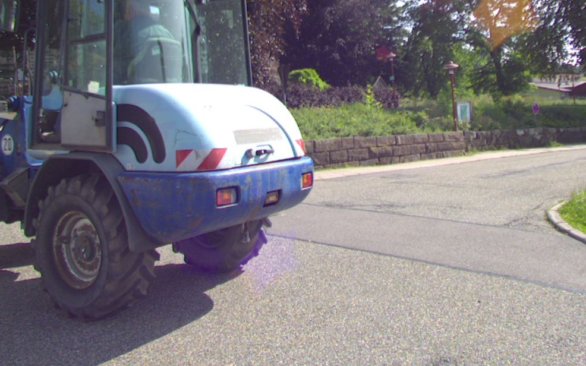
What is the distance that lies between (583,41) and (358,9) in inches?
902

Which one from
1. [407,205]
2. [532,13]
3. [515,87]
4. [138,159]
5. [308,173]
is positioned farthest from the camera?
[515,87]

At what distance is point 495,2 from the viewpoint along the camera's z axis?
230 ft

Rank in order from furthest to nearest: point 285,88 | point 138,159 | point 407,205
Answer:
point 407,205 → point 285,88 → point 138,159

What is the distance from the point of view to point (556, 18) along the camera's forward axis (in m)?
40.0

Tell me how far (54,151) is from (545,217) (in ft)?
19.8

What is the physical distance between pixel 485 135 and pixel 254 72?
22.5m

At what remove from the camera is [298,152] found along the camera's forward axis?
14.3ft

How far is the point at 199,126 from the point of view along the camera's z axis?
151 inches

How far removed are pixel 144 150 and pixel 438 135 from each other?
17906 mm

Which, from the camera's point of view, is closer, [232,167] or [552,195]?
[232,167]

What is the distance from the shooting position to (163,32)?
4.61 metres

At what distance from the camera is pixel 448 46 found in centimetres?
6737

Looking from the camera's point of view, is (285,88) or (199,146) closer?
(199,146)

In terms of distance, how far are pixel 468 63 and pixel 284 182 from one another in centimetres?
7829

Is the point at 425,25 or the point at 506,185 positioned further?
the point at 425,25

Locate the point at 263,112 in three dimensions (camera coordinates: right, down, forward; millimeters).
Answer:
(-211, -489, 4218)

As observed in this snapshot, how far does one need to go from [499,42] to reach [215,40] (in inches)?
2641

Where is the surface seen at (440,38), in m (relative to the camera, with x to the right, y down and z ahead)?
(17.06, -16.17, 66.79)

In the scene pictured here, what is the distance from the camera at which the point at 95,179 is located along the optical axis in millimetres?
4644

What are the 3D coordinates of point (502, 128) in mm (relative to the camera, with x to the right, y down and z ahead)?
(10000, -2528, 27930)

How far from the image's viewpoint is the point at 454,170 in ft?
51.5

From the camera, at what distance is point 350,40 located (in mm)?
59019
